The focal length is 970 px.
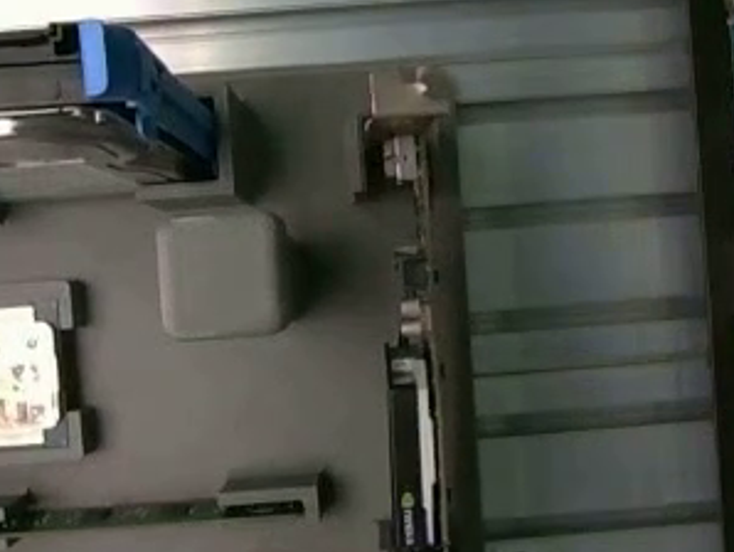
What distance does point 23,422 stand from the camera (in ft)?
1.14

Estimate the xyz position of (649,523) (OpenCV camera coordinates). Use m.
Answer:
(0.107, 0.094, 0.362)

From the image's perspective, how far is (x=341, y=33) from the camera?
14.46 inches

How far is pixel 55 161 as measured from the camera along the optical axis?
260mm

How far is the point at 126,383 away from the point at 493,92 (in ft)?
0.57

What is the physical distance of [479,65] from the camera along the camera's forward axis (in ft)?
1.20

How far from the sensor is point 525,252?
36.5 centimetres

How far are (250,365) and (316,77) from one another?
0.11 m

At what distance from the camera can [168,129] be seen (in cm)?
26.2

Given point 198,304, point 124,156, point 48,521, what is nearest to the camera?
point 198,304

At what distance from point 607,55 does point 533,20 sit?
0.03 meters

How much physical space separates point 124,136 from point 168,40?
0.470ft

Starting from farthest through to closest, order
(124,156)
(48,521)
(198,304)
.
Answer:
(48,521)
(124,156)
(198,304)

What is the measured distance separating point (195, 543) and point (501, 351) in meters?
0.13

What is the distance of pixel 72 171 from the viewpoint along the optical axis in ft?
0.91

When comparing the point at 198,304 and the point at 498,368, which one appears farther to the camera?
the point at 498,368

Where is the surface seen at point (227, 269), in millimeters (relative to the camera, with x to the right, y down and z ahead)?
(-31, -1, 222)

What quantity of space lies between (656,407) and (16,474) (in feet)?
0.79

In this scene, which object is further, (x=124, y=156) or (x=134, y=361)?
(x=134, y=361)

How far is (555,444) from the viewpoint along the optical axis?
365mm

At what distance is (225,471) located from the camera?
36.2 centimetres

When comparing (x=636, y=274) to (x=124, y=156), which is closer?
(x=124, y=156)

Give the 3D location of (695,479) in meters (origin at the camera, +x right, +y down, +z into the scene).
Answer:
(0.125, 0.077, 0.360)
